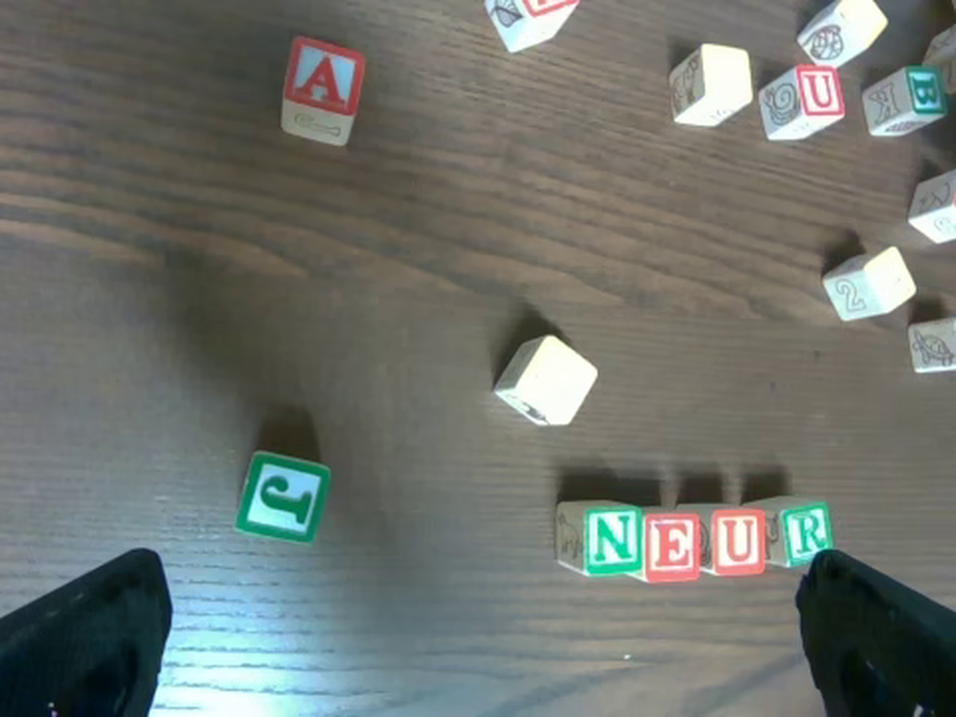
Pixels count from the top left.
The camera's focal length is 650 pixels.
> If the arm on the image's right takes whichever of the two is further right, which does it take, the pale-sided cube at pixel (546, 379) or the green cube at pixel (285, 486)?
The pale-sided cube.
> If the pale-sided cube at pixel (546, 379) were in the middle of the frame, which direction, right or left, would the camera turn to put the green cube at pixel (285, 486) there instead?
Left.
